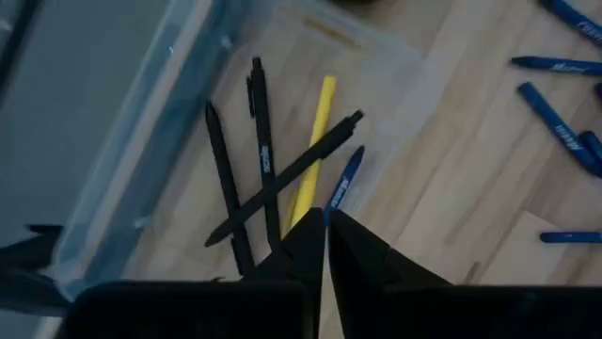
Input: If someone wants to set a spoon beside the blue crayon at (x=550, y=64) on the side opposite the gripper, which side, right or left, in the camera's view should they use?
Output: right
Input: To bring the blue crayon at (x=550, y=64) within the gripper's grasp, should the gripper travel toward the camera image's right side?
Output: yes
